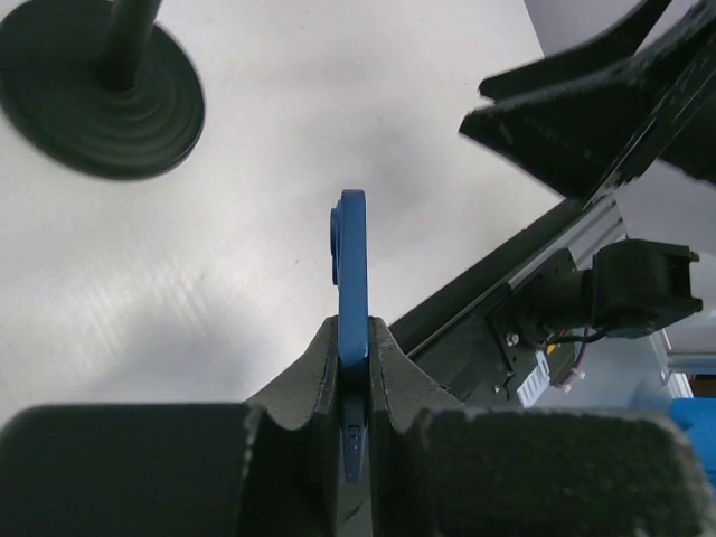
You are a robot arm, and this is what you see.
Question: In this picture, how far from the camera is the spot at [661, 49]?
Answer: 19.1cm

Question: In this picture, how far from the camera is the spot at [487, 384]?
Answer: 43.1cm

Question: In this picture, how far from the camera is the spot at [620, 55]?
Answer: 27.7cm

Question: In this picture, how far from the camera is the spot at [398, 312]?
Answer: 38.5cm

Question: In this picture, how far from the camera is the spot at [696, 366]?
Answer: 70.1cm

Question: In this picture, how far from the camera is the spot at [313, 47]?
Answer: 37.4cm

